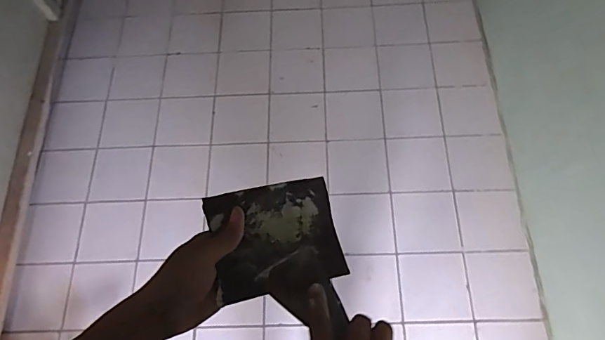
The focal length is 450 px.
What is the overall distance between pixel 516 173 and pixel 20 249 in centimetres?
168.7

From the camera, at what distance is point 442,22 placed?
1.894 m

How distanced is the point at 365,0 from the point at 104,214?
4.527 ft

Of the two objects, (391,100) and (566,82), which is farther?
(391,100)

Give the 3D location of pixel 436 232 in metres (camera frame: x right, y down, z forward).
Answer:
(0.445, 0.207, 1.512)

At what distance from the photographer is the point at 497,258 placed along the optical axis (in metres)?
1.465

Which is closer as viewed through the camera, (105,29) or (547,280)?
(547,280)

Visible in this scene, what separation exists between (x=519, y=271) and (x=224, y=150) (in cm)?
108.5

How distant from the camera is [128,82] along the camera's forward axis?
1.861 meters

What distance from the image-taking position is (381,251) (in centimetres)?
148.9

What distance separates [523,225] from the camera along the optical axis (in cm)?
148.6

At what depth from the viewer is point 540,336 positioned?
1.369 metres

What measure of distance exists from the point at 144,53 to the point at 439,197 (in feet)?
4.345

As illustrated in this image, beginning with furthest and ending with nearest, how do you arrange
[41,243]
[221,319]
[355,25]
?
[355,25] > [41,243] > [221,319]

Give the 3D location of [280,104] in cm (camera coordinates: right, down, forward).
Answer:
(-8.6, -25.4, 176.1)

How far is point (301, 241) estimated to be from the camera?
1.611 feet

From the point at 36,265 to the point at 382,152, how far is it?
125.0 cm

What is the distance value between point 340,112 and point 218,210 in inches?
51.72

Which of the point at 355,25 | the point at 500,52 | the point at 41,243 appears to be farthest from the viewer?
the point at 355,25

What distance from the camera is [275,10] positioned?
196.0 cm

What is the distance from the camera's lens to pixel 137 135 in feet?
5.710

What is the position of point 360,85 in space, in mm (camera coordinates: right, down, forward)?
(227, -332, 1781)

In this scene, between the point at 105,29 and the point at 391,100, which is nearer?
the point at 391,100
